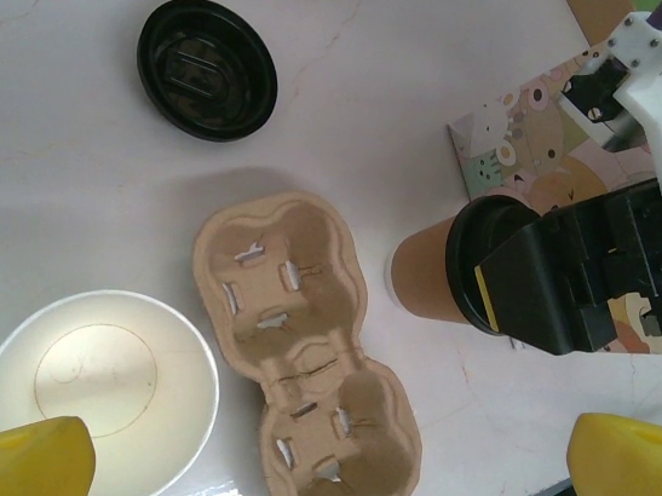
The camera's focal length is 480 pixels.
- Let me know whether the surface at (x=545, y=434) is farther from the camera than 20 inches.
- No
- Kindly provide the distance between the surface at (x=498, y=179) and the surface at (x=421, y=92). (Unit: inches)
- 4 inches
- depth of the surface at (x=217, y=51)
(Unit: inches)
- 12 inches
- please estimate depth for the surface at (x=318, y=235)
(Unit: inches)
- 12 inches
